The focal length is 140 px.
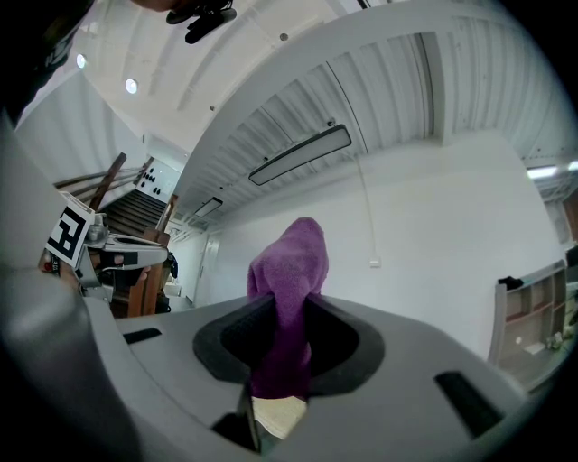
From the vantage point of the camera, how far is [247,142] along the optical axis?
1.48 m

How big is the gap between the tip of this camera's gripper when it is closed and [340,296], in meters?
1.19

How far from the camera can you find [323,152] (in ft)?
3.69

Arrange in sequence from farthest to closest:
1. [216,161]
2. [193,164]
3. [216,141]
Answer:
1. [216,161]
2. [193,164]
3. [216,141]

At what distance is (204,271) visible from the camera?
3.02 metres

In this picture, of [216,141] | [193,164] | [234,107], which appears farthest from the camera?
[193,164]

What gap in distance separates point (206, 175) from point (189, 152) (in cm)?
283.5

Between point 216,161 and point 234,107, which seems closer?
point 234,107

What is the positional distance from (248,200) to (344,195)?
199.8cm

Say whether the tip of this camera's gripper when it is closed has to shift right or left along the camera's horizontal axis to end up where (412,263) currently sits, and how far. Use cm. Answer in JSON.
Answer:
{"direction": "right", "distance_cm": 94.1}

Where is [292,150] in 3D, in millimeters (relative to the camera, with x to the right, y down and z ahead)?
(28, -717, 1176)

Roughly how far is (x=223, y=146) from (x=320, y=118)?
1246mm

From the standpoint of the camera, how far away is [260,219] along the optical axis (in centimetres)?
226.1

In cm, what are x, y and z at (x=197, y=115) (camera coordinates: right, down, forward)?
(-304.8, -368.2, 324.4)

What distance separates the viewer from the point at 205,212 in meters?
2.70

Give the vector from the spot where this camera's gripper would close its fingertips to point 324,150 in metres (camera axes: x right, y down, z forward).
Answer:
(0.325, -0.739, 0.999)

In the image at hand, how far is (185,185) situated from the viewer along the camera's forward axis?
2000 millimetres

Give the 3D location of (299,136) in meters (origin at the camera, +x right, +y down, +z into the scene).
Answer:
(0.115, -1.011, 1.364)

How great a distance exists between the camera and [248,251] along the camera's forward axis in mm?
2123

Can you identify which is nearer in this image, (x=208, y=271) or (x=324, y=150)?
(x=324, y=150)

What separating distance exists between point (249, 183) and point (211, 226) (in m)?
2.42

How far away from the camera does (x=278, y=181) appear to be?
84.48 inches

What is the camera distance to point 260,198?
2.54m

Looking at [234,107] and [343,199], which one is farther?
[343,199]

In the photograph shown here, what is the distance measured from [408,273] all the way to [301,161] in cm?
135.1

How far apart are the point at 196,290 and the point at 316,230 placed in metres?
4.16

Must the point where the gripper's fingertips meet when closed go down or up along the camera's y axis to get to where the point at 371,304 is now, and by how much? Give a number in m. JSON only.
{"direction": "down", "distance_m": 0.555}
